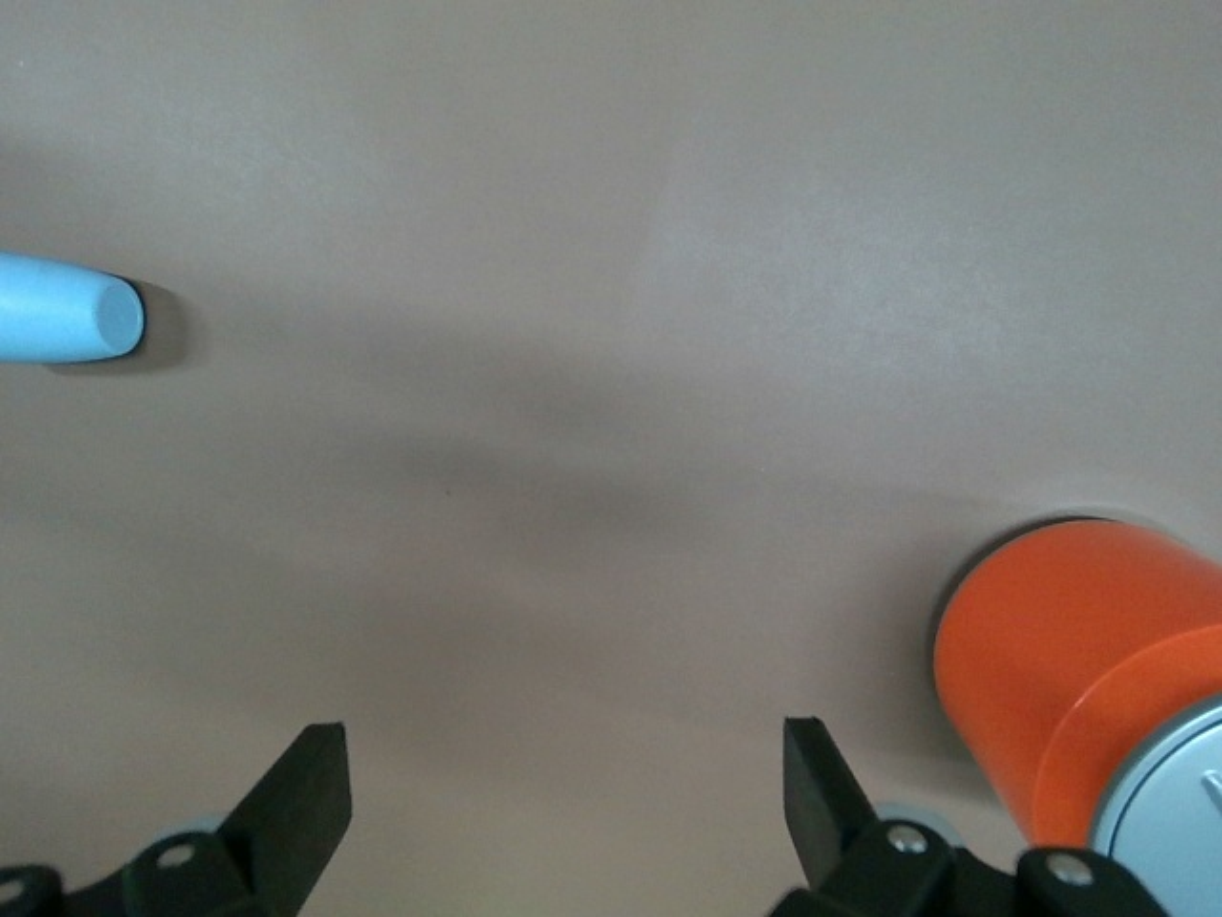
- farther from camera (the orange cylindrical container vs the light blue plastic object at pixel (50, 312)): light blue plastic object
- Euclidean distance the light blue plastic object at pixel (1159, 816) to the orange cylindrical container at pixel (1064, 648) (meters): 0.080
